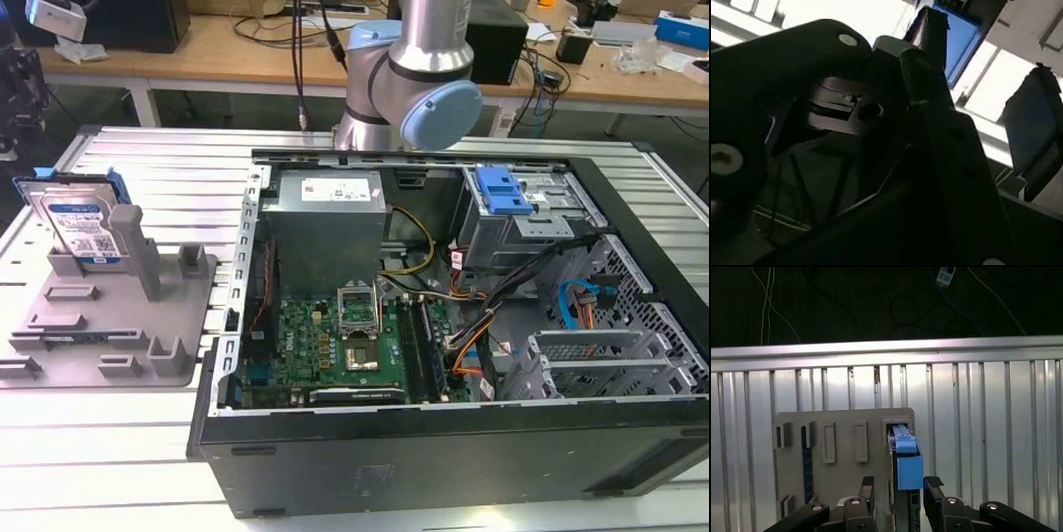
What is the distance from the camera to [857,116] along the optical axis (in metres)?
0.108

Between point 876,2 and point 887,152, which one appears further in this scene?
point 876,2

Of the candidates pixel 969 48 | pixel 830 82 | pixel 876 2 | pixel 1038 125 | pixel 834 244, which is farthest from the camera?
pixel 876 2

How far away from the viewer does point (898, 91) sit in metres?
0.107

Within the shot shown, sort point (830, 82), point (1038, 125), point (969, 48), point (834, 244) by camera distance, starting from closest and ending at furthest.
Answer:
point (834, 244), point (830, 82), point (1038, 125), point (969, 48)

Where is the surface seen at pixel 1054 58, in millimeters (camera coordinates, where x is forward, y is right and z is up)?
(321, 128, 56)

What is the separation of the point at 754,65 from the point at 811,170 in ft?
4.604

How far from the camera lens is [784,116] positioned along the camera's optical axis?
0.096 m

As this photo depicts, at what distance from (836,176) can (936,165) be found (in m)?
1.406

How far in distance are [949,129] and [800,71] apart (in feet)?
0.105

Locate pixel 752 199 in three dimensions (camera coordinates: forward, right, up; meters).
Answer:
(0.068, -0.019, -0.010)

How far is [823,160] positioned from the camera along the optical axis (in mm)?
1449

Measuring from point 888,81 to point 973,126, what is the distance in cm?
2.6

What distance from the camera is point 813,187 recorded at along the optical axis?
1498 millimetres

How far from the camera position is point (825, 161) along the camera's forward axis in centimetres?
145.0

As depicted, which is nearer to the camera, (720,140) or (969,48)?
(720,140)

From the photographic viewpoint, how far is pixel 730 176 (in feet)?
0.219

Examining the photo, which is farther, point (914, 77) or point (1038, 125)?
point (1038, 125)

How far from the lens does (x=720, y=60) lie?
0.281ft

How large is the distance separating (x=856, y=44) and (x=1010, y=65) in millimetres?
257

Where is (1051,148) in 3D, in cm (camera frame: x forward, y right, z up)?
(11.9, 4.6, -0.5)

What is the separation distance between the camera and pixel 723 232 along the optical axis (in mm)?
68

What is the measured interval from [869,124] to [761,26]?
10.56 inches
